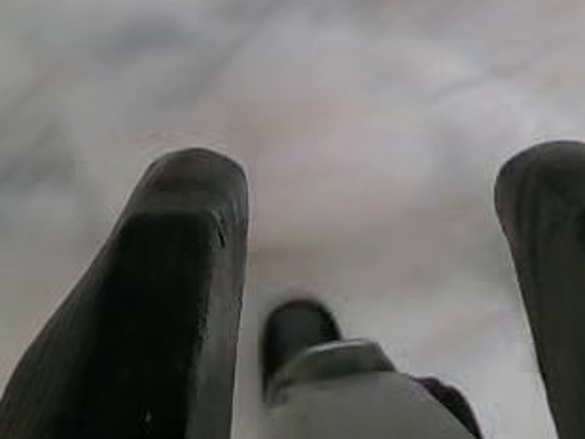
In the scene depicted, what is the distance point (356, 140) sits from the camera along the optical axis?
2.105ft

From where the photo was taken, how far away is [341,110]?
2.094ft

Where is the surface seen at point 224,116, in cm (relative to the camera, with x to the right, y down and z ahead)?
(-5.5, -8.5, 63.5)

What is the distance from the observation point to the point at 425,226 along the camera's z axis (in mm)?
650

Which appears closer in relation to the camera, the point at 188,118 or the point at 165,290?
the point at 165,290

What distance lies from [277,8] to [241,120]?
9.7 centimetres

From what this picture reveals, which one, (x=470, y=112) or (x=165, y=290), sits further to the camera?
(x=470, y=112)

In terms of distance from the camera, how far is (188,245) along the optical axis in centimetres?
7.1

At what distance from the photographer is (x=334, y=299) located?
653 mm

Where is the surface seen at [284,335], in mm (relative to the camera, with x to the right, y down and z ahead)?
(-5, 91, 634)

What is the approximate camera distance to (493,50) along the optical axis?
0.639 meters

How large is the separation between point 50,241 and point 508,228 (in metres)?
0.581

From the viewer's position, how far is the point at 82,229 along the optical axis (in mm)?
641

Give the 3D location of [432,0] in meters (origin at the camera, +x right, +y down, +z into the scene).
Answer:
(0.118, -0.184, 0.633)

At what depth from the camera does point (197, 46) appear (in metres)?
0.628

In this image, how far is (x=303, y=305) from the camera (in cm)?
65.5

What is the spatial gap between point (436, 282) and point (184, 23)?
30.0cm

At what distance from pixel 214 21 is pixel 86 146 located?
0.478 feet

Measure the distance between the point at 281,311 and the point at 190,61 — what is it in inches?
8.61

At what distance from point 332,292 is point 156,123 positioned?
200mm
